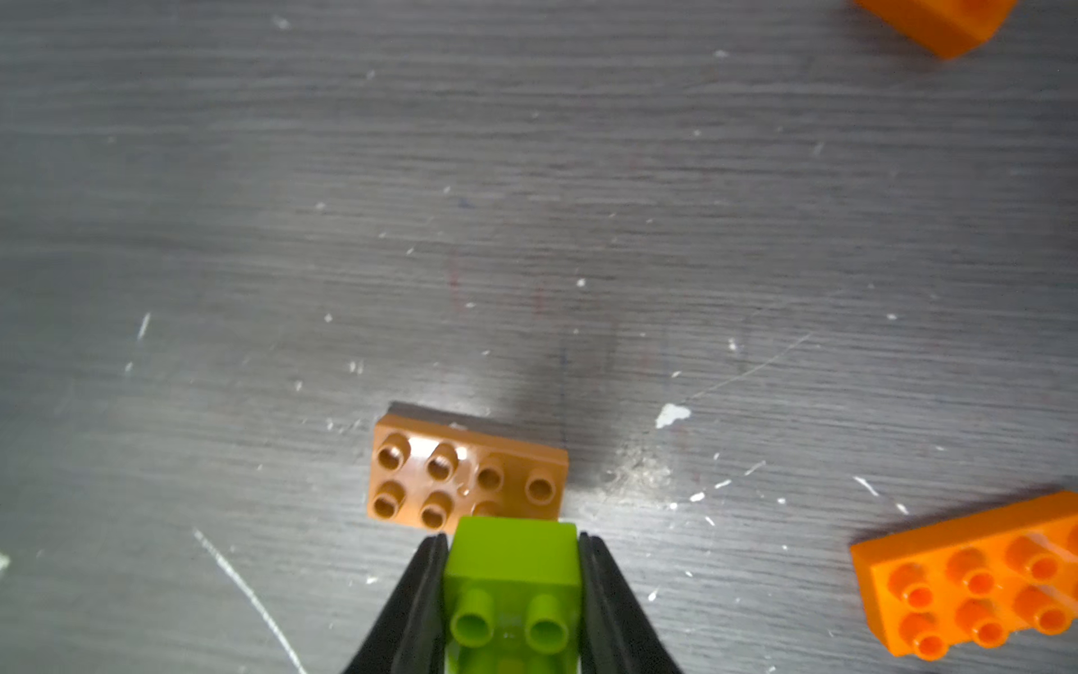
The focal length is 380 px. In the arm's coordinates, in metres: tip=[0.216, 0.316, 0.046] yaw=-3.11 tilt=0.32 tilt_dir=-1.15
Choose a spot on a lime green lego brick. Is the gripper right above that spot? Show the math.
Lime green lego brick: pixel (512, 551)
Going straight down, the gripper lands at: (527, 554)
Offset right in the picture ≈ -0.002 m
Offset up in the picture ≈ 0.007 m
Picture right, in the arm's axes = (cos(yaw), sin(yaw)) = (cos(-3.11), sin(-3.11)) = (-1.000, -0.032)
Picture up, in the arm's axes = (-sin(yaw), cos(yaw)) = (0.032, -1.000)
Move = offset right · picture right + offset up · picture up = -0.002 · (-1.000, -0.032) + 0.007 · (0.032, -1.000) = (0.002, -0.007) m
New position = tip + move = (0.216, 0.316) + (0.002, -0.007) = (0.218, 0.309) m
Length of the move = √(0.002² + (-0.007)²) = 0.007 m
Lined up (within 0.02 m)? 0.007 < 0.02, so yes
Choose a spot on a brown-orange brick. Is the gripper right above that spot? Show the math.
Brown-orange brick: pixel (467, 473)
Going straight down, the gripper lands at: (527, 554)
Offset right in the picture ≈ -0.021 m
Offset up in the picture ≈ 0.008 m
Picture right, in the arm's axes = (cos(yaw), sin(yaw)) = (cos(-3.11), sin(-3.11)) = (-1.000, -0.032)
Picture up, in the arm's axes = (-sin(yaw), cos(yaw)) = (0.032, -1.000)
Move = offset right · picture right + offset up · picture up = -0.021 · (-1.000, -0.032) + 0.008 · (0.032, -1.000) = (0.021, -0.007) m
New position = tip + move = (0.216, 0.316) + (0.021, -0.007) = (0.237, 0.309) m
Length of the move = √(0.021² + (-0.007)²) = 0.022 m
Lined up (within 0.02 m)? 0.022 ≥ 0.02, so no
